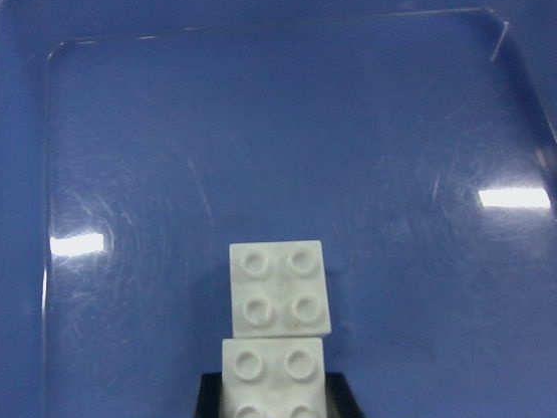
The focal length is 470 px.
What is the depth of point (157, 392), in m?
0.163
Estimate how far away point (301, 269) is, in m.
0.157
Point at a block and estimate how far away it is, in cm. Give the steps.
Position in the image: (279, 289)
Endpoints: (278, 242), (282, 337)
Size in the image = sqrt((282 - 278)**2 + (337 - 242)**2) = 95 px
Real size ~ 3.2 cm
Depth = focal length * real size / size in the image = 470 * 3.2 / 95 = 15.8 cm
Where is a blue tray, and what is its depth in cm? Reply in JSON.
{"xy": [133, 134], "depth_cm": 20.0}
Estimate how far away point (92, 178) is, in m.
0.192
